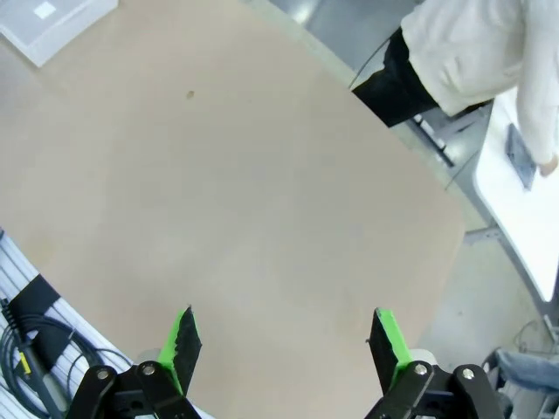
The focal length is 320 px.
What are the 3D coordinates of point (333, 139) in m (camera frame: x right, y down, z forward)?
(0.091, -0.146, 0.542)

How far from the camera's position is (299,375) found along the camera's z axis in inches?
17.80

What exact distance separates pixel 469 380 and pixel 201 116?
480 mm

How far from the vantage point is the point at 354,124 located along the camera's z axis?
22.22 inches

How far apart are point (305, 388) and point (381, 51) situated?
6.962 feet

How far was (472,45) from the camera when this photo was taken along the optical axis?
1.847 ft

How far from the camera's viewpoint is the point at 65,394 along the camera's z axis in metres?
0.429

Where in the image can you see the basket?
(52, 21)

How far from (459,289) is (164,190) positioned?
1929mm

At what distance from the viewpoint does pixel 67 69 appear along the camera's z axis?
397 mm

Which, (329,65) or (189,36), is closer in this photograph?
(189,36)

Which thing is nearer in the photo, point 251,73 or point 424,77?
point 251,73

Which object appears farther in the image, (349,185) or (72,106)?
(349,185)

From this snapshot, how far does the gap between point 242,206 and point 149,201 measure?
0.445ft

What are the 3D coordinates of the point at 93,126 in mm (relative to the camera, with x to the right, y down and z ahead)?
(-284, -144, 404)

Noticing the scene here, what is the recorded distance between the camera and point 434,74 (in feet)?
2.347

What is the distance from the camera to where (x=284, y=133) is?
0.510 meters

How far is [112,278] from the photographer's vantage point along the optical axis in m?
0.385
